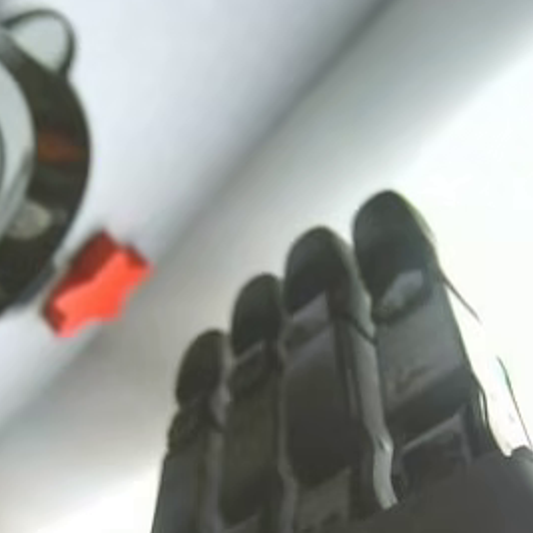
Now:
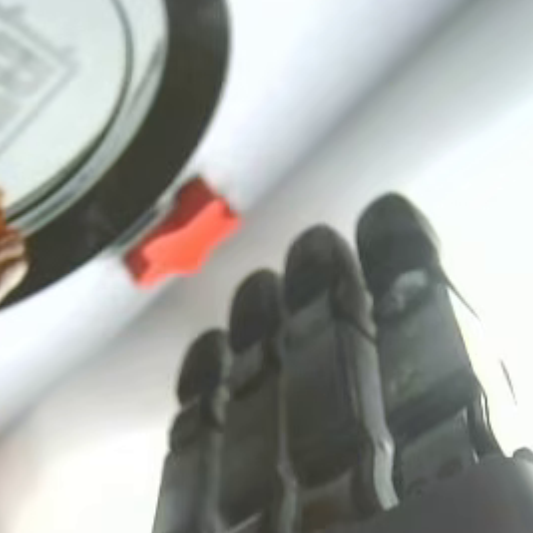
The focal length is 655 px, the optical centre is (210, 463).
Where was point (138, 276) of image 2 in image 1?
[57, 328]
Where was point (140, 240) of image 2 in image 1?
[49, 295]
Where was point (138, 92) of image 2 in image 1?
[15, 166]
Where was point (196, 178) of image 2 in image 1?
[100, 235]
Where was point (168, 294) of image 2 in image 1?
[93, 342]
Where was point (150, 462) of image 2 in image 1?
[97, 503]
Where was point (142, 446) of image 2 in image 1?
[88, 488]
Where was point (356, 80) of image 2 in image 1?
[243, 132]
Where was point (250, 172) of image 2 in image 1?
[155, 224]
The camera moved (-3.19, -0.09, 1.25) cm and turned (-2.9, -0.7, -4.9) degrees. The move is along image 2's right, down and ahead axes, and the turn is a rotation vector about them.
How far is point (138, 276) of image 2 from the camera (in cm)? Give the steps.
Match in image 1: (57, 328)
Lens distortion: small
Corrected for the turn = (57, 328) rotated by (2.9, 0.7, 4.9) degrees = (77, 281)
Shift in x = 77 - 138 = -61 px
Pixels from centre = 77 - 210 = -133 px
Depth = (focal length · move right - pixels from centre · move ahead) / shift = (655 · (-3.19) - (-133) · 1.25) / (-61) = (-2089.45 - (-166.25)) / (-61) = -1923.2 / (-61) = 31.5 cm
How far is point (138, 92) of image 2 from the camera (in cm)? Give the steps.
Match in image 1: (15, 166)
Lens distortion: small
Corrected for the turn = (15, 166) rotated by (2.9, 0.7, 4.9) degrees = (47, 110)
Shift in x = 47 - 138 = -91 px
Pixels from centre = 47 - 210 = -163 px
Depth = (focal length · move right - pixels from centre · move ahead) / shift = (655 · (-3.19) - (-163) · 1.25) / (-91) = (-2089.45 - (-203.75)) / (-91) = -1885.7 / (-91) = 20.7 cm
